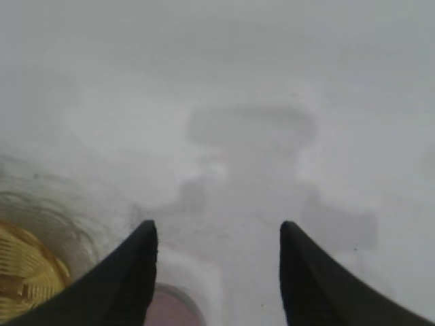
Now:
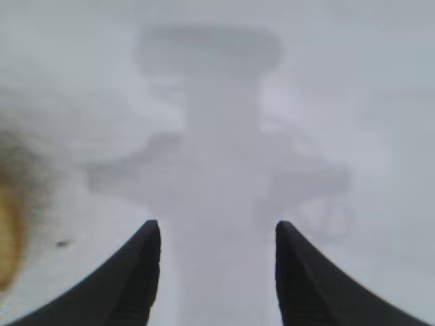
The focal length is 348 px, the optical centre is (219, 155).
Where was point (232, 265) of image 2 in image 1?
out of view
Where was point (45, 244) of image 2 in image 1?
hidden
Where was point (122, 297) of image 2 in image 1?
on the gripper
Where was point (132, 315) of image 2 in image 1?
on the gripper
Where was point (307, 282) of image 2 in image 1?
on the gripper
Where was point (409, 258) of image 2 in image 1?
out of view
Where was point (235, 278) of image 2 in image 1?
out of view
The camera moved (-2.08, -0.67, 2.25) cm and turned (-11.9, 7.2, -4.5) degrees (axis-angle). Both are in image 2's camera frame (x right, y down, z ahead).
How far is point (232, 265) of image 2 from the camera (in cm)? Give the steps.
Same point in image 1: out of view, so can't triangulate
Estimated depth ≈ 26.1 cm
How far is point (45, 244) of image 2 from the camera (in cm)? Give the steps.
Same point in image 1: hidden, so can't triangulate
Estimated depth ≈ 25.4 cm
